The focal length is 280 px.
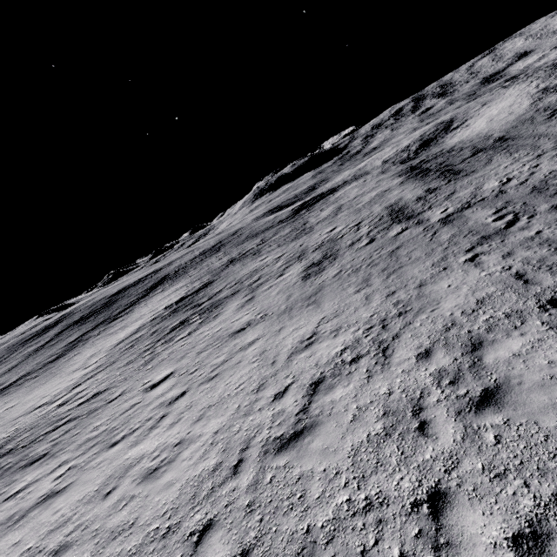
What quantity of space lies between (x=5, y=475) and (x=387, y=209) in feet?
92.2

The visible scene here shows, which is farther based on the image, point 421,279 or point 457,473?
point 421,279

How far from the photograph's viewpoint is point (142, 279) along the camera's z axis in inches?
2397

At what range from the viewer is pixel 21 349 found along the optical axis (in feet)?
176

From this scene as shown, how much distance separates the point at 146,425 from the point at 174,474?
155 inches

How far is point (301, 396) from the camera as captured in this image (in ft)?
25.6

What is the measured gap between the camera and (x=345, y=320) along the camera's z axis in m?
10.8

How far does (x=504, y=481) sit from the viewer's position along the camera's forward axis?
3.93 metres

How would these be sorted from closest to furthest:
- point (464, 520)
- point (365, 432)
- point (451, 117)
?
point (464, 520)
point (365, 432)
point (451, 117)

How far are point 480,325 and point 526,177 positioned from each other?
14172mm

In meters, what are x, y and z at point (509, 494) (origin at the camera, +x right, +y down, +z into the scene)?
(3.13, 2.93, 3.77)

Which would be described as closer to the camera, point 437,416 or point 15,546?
point 437,416

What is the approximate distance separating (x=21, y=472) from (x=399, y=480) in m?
15.0

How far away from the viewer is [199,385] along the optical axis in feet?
37.1

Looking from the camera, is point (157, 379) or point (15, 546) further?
point (157, 379)

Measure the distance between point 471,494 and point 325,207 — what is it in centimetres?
3775

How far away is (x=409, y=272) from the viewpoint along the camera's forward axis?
12.2m

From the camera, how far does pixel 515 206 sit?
13.3 m

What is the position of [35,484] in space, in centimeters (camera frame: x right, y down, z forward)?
(-865, 732, 990)

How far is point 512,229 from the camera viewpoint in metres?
11.5

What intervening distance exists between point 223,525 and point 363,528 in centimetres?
266

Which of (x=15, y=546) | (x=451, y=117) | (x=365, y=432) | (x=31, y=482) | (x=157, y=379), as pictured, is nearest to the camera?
(x=365, y=432)

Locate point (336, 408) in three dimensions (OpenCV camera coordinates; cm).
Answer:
(140, 315, 673)
